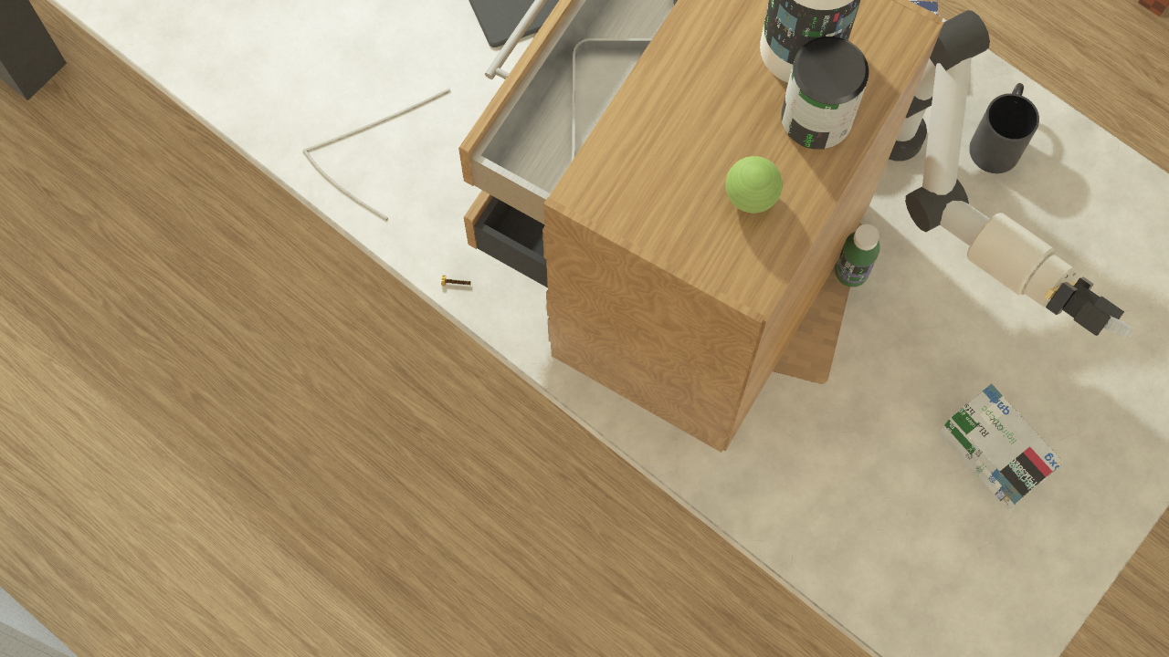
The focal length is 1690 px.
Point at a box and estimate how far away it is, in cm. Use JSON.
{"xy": [1000, 446], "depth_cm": 206.1}
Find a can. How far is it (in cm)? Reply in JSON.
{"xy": [824, 92], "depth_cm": 162.9}
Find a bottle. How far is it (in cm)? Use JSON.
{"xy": [858, 256], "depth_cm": 211.8}
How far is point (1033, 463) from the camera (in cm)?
205.4
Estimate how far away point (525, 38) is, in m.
2.326
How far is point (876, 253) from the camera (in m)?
2.121
